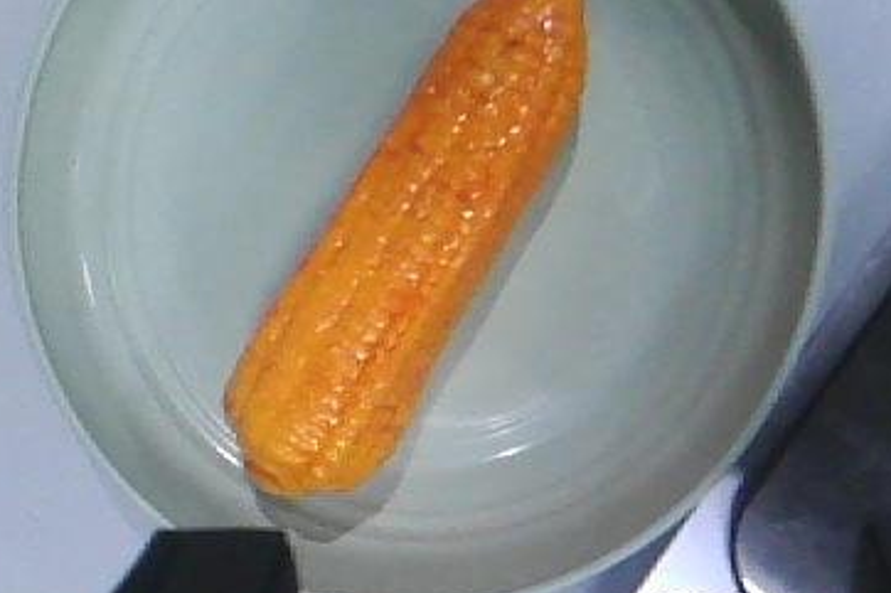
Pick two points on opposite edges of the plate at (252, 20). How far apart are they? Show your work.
Real size ~ 19.2 cm
Edge pixels: (15, 195), (818, 195)
Size in the image = 818 - 15 = 803 px
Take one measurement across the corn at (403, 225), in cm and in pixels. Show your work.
Real size ~ 3.6 cm
Edge pixels: (349, 195), (489, 272)
Size in the image = sqrt((489 - 349)**2 + (272 - 195)**2) = 160 px
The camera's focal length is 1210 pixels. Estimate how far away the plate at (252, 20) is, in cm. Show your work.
Distance from the camera = focal length * real size / size in the image = 1210 * 19.2 / 803 = 28.9 cm
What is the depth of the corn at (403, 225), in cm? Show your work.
Distance from the camera = focal length * real size / size in the image = 1210 * 3.6 / 160 = 27.2 cm
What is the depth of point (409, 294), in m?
0.272
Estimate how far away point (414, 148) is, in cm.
27.1
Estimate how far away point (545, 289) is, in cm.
30.5
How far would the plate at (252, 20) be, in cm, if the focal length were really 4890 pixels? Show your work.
Distance from the camera = focal length * real size / size in the image = 4890 * 19.2 / 803 = 116.9 cm
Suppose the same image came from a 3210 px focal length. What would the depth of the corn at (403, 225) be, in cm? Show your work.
Distance from the camera = focal length * real size / size in the image = 3210 * 3.6 / 160 = 72.2 cm
